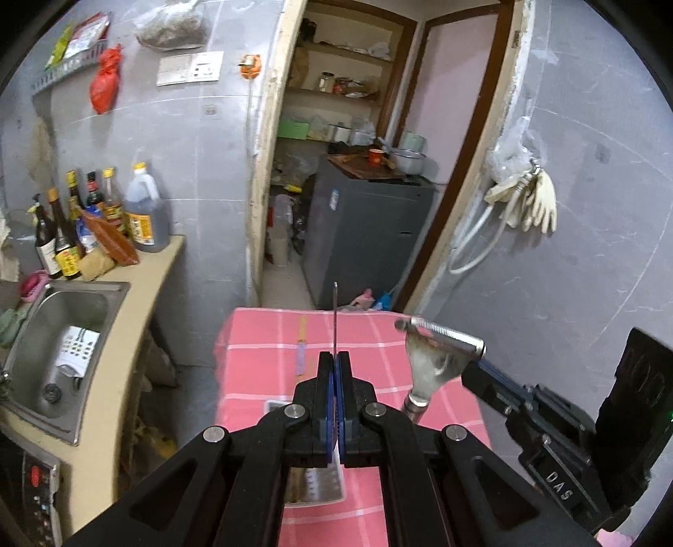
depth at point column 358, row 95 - 1499 millimeters
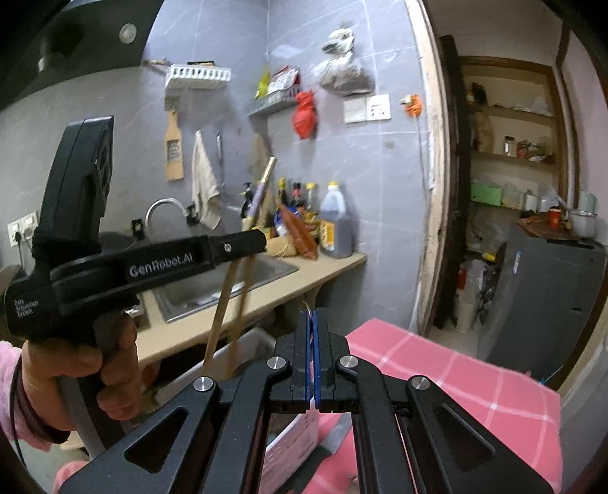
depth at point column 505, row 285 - 898 millimeters
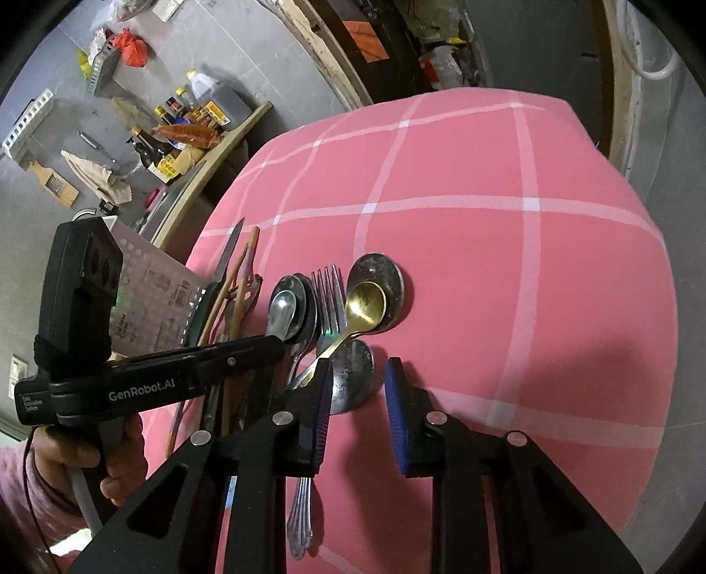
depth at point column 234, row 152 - 677 millimeters
